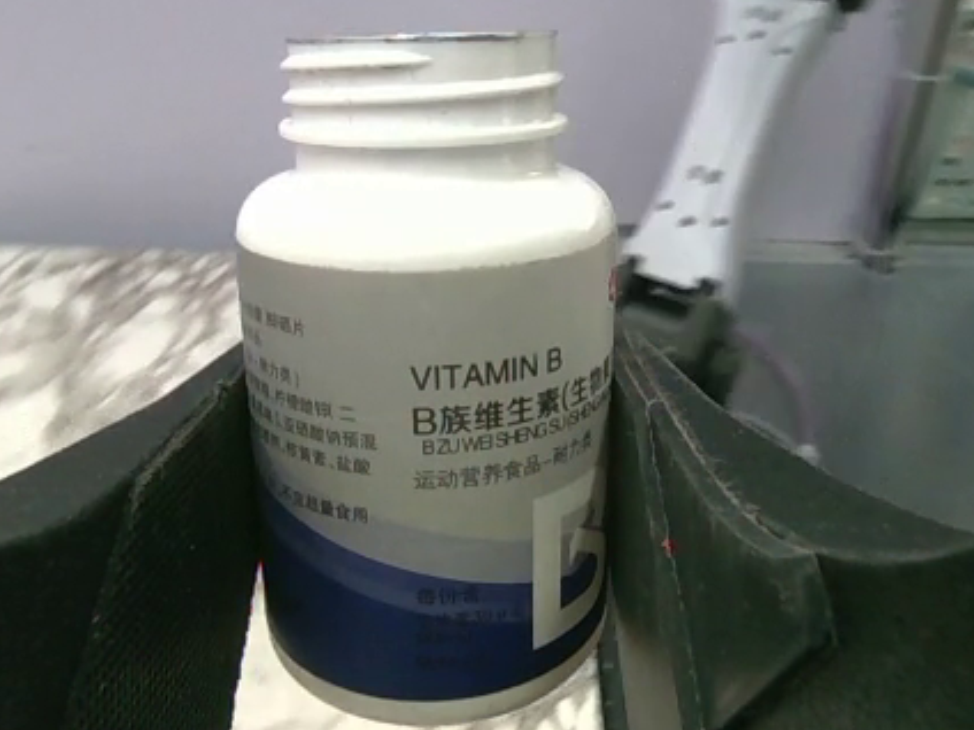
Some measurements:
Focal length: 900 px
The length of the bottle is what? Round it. Approx. 8 cm
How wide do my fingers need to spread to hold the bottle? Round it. Approx. 5 cm
